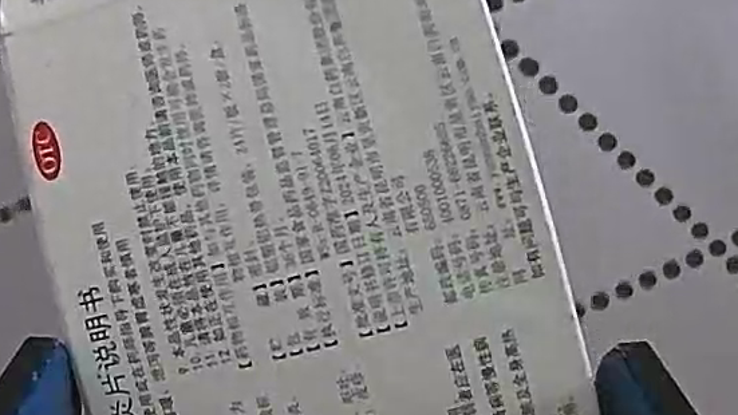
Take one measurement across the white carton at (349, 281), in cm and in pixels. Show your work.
True span ≈ 6.9 cm
Edge pixels: (75, 357), (550, 226)
Span in pixels = √((550 − 75)² + (357 − 226)²) = 493 px
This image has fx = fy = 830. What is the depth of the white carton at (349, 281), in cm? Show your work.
Depth = focal length × true span / span in pixels = 830 × 6.9 / 493 = 11.6 cm
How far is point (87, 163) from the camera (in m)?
0.114
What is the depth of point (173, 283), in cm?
11.1
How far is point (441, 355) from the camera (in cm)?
11.0
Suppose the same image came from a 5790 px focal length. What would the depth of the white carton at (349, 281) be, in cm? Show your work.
Depth = focal length × true span / span in pixels = 5790 × 6.9 / 493 = 81.0 cm
